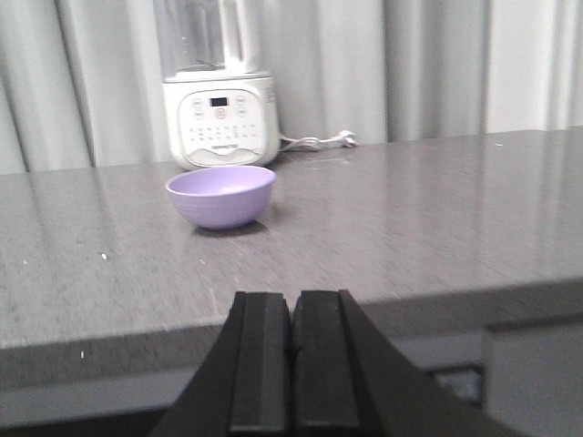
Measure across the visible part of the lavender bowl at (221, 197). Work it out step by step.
Physical size ≈ 11.4 cm
Edges: (173, 202), (270, 193)
Size in the image = sqrt((270 - 173)^2 + (202 - 193)^2) = 97 px
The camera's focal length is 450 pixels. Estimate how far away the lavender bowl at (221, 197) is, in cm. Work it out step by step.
Depth = focal length * physical size / size in the image = 450 * 11.4 / 97 = 52.9 cm
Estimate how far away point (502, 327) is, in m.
0.418
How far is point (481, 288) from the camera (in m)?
0.392
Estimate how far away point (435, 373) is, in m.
0.426
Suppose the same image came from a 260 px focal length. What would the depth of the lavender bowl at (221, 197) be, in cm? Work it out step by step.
Depth = focal length * physical size / size in the image = 260 * 11.4 / 97 = 30.6 cm
